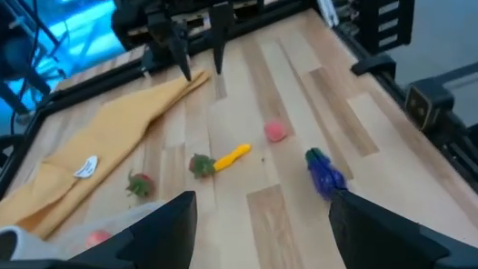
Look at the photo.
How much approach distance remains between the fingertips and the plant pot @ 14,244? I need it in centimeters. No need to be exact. 21 centimeters.
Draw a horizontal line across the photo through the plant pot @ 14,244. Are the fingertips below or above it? Above.
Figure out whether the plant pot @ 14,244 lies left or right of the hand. Left.
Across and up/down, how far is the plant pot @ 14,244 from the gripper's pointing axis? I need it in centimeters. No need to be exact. 29 centimeters to the left and 19 centimeters down.
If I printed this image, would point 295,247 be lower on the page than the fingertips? Yes.
